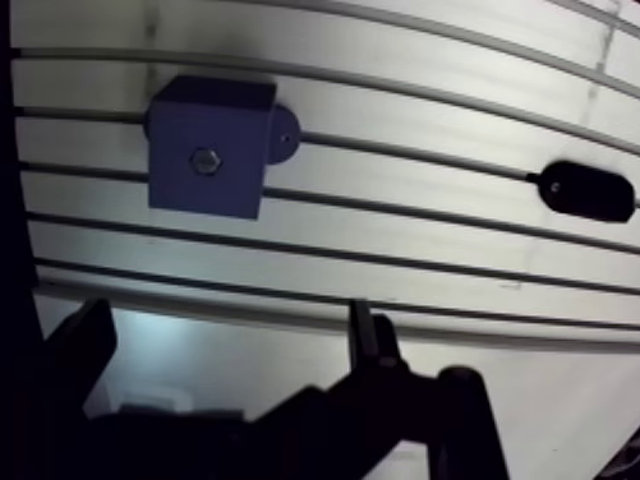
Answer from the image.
Of the two, the point at (x=372, y=152) and the point at (x=459, y=328), the farther is the point at (x=459, y=328).
Of the two, the point at (x=584, y=93) and the point at (x=607, y=253), the farther is the point at (x=607, y=253).
Of the two, the point at (x=337, y=158) and the point at (x=486, y=374), the farther is the point at (x=486, y=374).
The segment joining the point at (x=380, y=254) and the point at (x=459, y=328) has a length of one hundred twenty-six millimetres.
